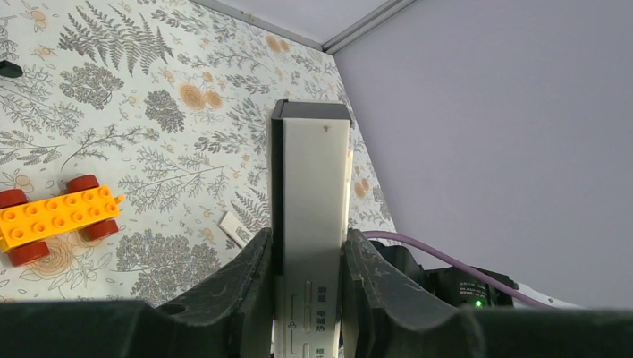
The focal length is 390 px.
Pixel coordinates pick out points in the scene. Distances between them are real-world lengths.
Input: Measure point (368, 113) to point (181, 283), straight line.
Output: around 68.0 cm
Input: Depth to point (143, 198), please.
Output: around 43.8 cm
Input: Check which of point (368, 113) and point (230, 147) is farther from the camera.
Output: point (368, 113)
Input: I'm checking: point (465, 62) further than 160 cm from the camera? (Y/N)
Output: N
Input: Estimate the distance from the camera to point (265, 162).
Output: around 63.2 cm
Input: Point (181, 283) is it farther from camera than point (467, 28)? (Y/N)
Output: N
